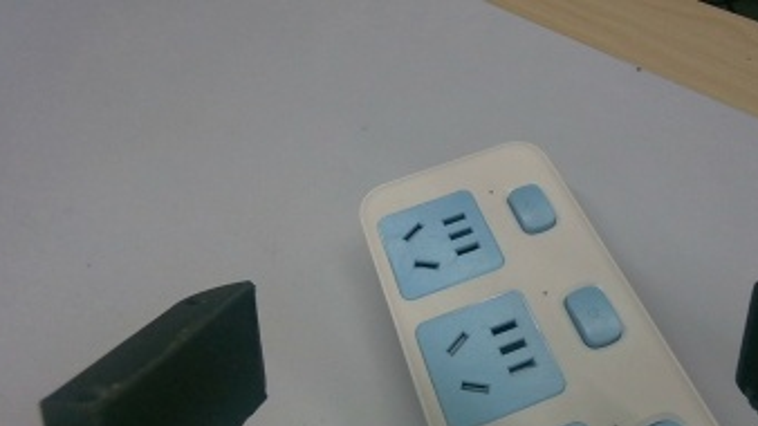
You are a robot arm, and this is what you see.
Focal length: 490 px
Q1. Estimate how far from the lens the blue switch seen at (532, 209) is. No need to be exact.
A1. 16 cm

